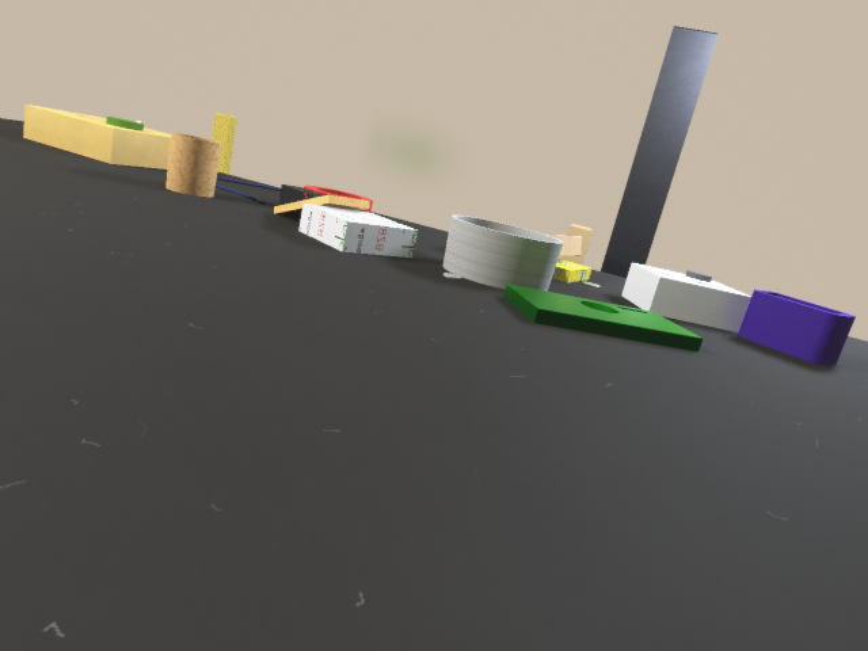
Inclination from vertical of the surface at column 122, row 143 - 0 degrees
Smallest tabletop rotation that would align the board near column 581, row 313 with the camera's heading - 76 degrees
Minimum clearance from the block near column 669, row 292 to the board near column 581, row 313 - 6.8 centimetres
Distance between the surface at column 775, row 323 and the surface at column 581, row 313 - 27.1 centimetres
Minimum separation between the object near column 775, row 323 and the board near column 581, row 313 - 13.1 centimetres
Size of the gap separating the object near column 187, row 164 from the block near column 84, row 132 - 16.0 centimetres
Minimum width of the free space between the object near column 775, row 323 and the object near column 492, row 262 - 21.7 centimetres
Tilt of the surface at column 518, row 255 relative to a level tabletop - 87 degrees
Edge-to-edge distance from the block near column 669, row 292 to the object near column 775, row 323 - 0.6 centimetres
